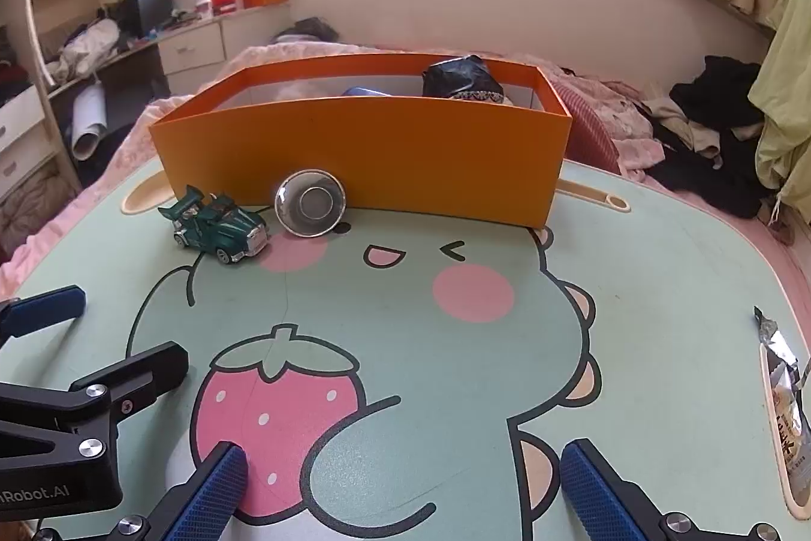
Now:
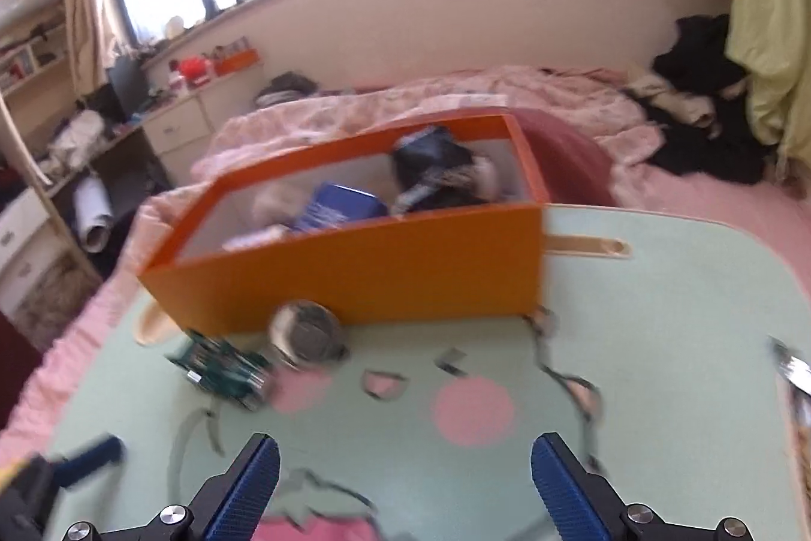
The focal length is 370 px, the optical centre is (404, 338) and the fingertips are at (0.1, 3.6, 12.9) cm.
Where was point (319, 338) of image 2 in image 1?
[324, 200]
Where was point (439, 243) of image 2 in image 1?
[467, 130]
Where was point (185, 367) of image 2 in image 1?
[173, 219]
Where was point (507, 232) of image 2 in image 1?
[534, 136]
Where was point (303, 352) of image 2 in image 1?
[304, 214]
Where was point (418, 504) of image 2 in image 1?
[409, 369]
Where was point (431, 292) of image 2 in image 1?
[448, 182]
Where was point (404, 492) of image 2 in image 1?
[395, 355]
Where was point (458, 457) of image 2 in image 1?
[456, 330]
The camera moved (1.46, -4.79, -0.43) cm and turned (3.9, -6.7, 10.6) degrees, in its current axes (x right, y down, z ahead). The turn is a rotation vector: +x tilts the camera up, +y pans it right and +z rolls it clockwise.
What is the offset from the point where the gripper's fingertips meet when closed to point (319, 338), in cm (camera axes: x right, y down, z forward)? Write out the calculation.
Match in image 1: (324, 200)
Lens distortion: small
Corrected for the turn = (324, 200) rotated by (-3.9, 6.7, -10.6) degrees = (349, 243)
Shift in y = 243 − 338 = -95 px
Pixels from centre = 243 − 338 = -95 px
Depth = (focal length × move down − pixels from centre × move ahead) ÷ shift = (370 × (-4.79) − (-95) × (-0.43)) ÷ (-95) = (-1772.3 − 40.85) ÷ (-95) = -1813.15 ÷ (-95) = 19.1 cm
Right of the camera = (x − centre x) × depth ÷ focal length = (319 − 404) × 19.1 ÷ 370 = -4.4 cm
Down from the camera = (y − centre y) × depth ÷ focal length = (338 − 338) × 19.1 ÷ 370 = 0.0 cm
Offset = (right, down, depth) − fingertips = (-4.4, 0.0, 19.1) − (0.1, 3.6, 12.9) = (-4.5, -3.6, 6.2) cm
Between the fingers? no
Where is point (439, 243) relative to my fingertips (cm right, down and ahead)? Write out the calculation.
Match in image 1: (467, 130)
Lens distortion: too large to triangulate
Estimated depth ≈ 14.9 cm
Right of the camera = (x − centre x) × depth ÷ focal length = (439 − 404) × 14.9 ÷ 370 = 1.4 cm
Down from the camera = (y − centre y) × depth ÷ focal length = (243 − 338) × 14.9 ÷ 370 = -3.8 cm
Offset = (right, down, depth) − fingertips = (1.4, -3.8, 14.9) − (0.1, 3.6, 12.9) = (1.3, -7.4, 2.0) cm
Between the fingers? no
